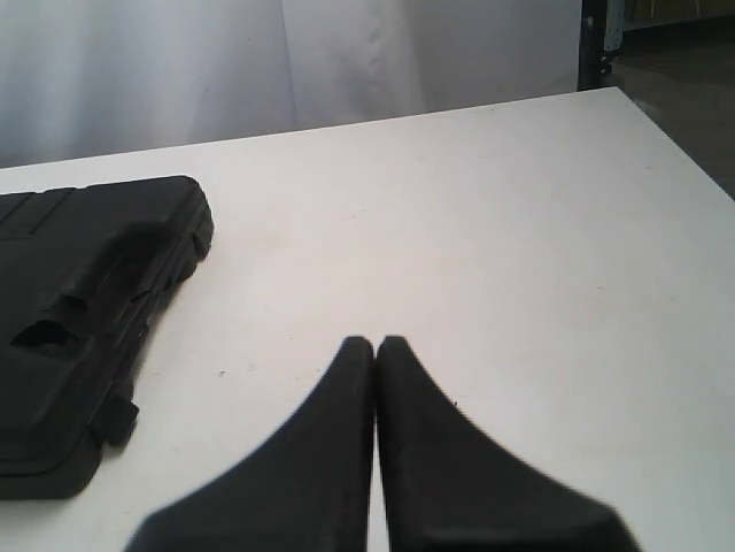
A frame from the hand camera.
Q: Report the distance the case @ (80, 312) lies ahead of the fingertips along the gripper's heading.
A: Around 23.9 cm to go.
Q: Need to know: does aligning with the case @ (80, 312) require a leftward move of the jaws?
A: yes
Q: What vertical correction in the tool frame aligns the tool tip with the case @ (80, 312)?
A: You'd move 9.4 cm down.
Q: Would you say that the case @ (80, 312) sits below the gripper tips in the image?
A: No.
